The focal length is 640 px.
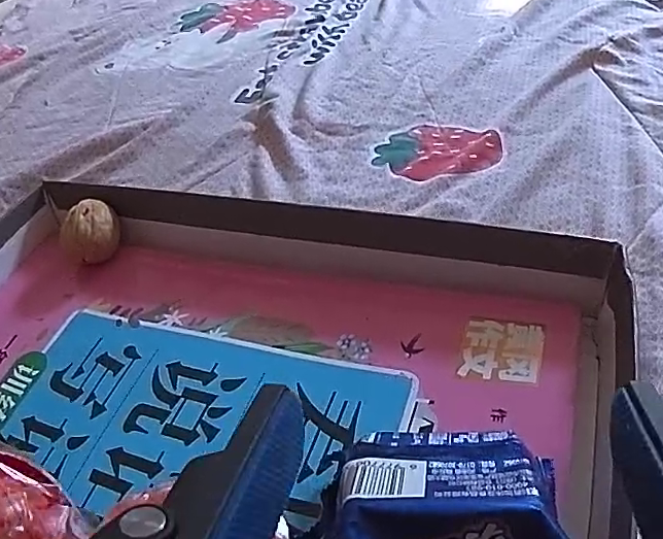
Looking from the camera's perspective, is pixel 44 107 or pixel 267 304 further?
pixel 44 107

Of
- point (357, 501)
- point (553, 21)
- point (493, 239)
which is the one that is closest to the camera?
point (357, 501)

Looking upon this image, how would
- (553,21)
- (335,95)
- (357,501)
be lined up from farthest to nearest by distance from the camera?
(553,21)
(335,95)
(357,501)

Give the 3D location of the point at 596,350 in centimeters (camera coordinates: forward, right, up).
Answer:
(22.1, 9.8, -3.2)

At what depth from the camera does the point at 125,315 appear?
282mm

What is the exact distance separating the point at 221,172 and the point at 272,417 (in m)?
0.273

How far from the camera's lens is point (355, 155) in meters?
0.360

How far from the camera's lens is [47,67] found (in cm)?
52.5

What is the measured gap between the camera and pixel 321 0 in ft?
1.798

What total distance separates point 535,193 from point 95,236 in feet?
0.736

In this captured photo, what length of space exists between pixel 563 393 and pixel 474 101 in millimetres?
231

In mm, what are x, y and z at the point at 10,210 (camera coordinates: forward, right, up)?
(312, -176, 28)

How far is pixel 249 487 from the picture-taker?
95 mm

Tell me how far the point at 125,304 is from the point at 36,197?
0.097 meters

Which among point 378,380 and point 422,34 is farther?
point 422,34

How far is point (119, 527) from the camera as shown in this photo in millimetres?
83

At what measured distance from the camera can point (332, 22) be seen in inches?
19.79

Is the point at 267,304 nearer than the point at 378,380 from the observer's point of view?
No

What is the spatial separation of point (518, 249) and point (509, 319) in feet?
0.095

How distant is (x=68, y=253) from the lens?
32.2 cm

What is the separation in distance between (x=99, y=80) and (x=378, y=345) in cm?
36.5

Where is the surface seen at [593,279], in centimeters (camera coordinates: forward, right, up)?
(23.8, 10.4, -0.5)

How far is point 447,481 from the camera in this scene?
152 millimetres
